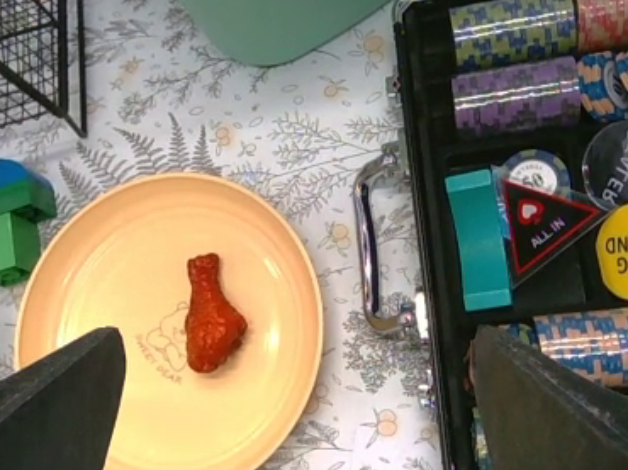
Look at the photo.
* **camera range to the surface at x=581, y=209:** 36.4 cm
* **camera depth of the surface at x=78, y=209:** 46.2 cm
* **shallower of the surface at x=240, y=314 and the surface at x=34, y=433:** The surface at x=34, y=433
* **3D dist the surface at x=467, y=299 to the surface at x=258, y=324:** 12.6 cm
